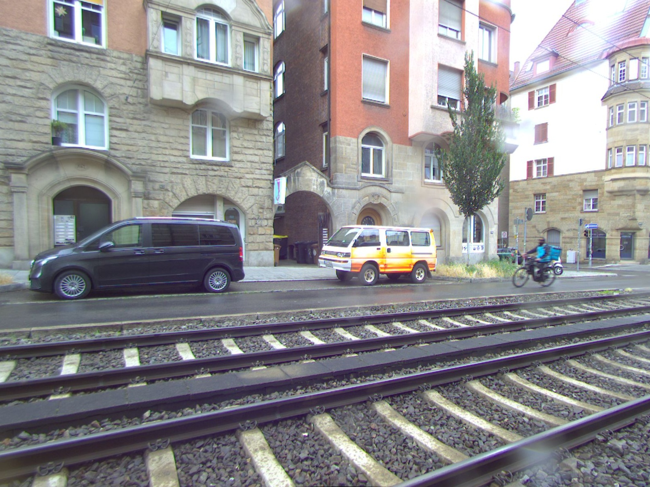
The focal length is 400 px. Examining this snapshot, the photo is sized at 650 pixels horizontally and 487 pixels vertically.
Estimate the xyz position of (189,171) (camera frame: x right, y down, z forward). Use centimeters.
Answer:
(-494, -255, 1496)

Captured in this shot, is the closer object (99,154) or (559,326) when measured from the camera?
(559,326)

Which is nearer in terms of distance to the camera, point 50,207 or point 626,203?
point 50,207

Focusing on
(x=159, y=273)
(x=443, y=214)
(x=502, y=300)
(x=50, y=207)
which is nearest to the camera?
(x=502, y=300)

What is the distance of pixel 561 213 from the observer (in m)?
35.5

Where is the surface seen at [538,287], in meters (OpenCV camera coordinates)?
(7.20, 1.43, 13.12)

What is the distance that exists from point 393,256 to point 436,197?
8358mm

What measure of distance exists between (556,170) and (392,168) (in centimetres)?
2470

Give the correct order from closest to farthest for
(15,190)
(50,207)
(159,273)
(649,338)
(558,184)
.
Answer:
1. (649,338)
2. (159,273)
3. (15,190)
4. (50,207)
5. (558,184)

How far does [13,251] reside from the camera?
12.5 meters

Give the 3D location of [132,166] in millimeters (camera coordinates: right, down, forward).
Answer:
(-6551, -2530, 14059)

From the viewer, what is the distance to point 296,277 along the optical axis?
14.0 meters

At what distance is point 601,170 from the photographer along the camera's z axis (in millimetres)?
32346

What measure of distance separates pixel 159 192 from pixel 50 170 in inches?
124

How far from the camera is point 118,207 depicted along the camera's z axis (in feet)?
45.7

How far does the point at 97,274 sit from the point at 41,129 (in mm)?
6314

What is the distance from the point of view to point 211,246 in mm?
10699

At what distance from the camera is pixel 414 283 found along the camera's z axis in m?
14.1

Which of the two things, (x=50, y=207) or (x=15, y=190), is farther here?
(x=50, y=207)

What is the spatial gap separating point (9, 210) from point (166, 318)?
6.65 metres

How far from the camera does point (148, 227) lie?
33.2ft

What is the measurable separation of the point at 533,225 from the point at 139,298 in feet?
123

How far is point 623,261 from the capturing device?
31013 millimetres
